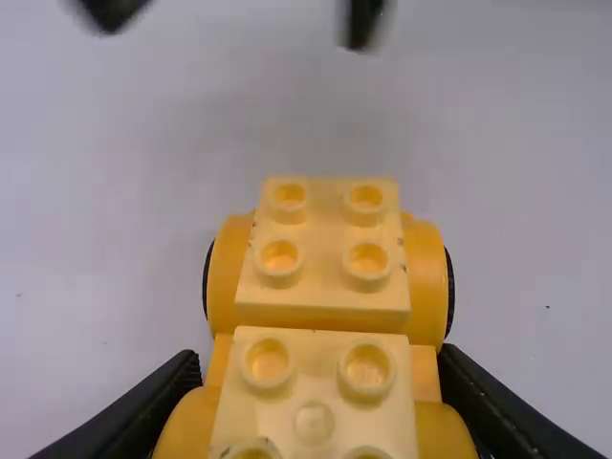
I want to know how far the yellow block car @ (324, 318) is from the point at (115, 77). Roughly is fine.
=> 20 cm
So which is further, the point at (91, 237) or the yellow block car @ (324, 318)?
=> the point at (91, 237)
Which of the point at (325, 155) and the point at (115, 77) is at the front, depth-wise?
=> the point at (325, 155)
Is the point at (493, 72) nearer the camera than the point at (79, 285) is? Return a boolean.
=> false
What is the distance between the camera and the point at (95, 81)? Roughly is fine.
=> 20 cm
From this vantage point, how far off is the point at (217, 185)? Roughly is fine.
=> 15 cm
